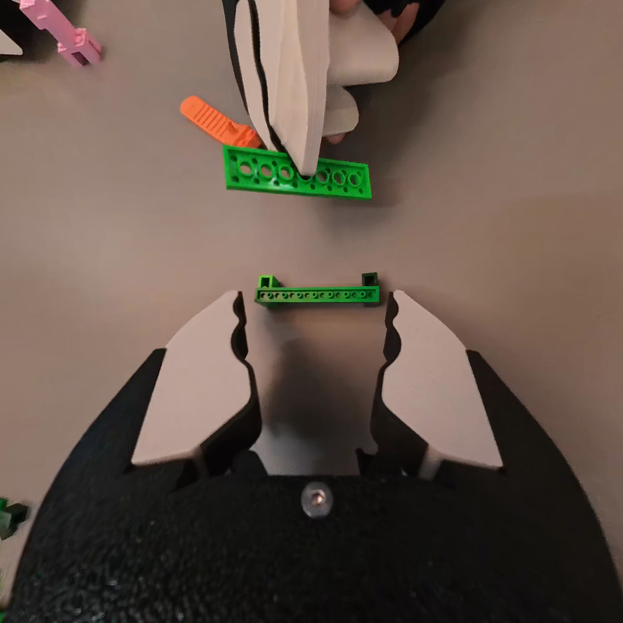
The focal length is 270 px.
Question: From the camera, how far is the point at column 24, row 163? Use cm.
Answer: 21.5 centimeters.

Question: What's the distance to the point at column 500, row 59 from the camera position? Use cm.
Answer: 15.5 centimeters.

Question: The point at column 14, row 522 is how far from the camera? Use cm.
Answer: 16.0 centimeters.

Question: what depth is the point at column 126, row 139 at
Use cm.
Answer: 19.9 centimeters.

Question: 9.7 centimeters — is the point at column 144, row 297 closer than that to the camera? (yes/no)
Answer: No.

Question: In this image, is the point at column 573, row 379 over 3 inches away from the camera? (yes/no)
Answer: Yes.

